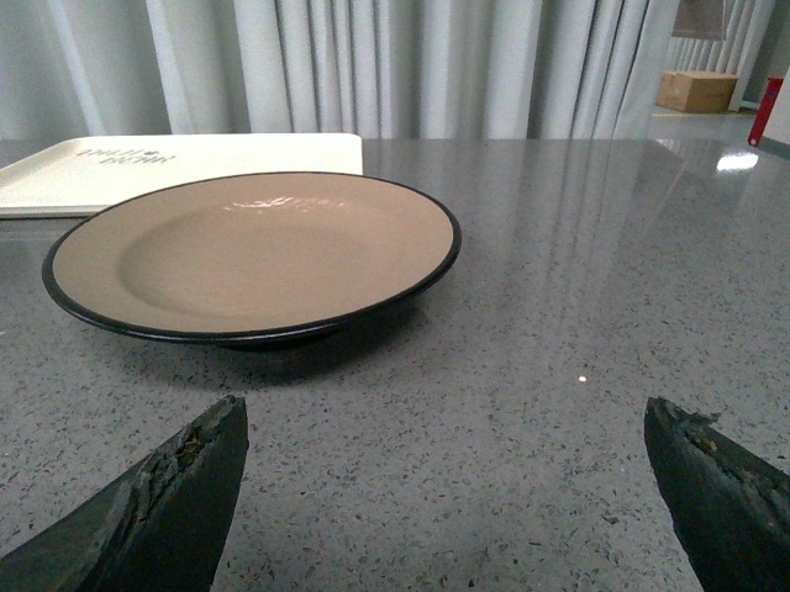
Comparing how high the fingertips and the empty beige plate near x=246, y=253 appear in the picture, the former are lower.
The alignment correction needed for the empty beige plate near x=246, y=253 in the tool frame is 4.3 in to the left and 2.6 in down.
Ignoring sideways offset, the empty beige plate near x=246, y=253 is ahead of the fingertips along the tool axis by 8.9 in.
